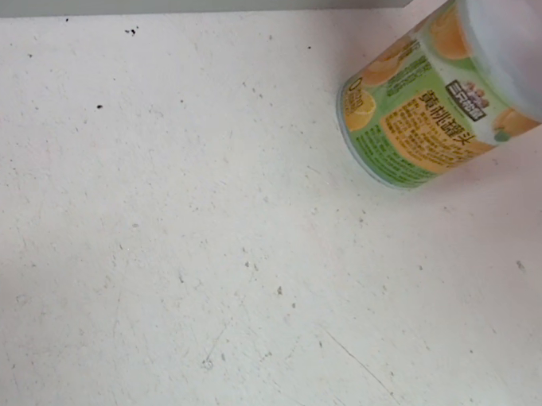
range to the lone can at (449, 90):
0.299 m
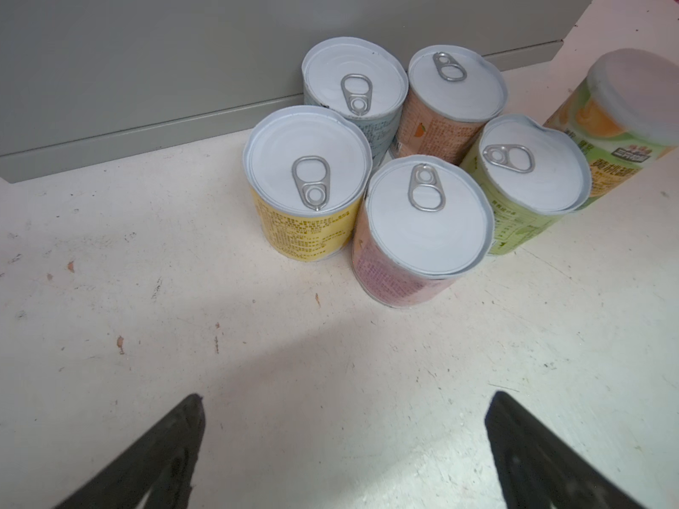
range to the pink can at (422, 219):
0.160 m
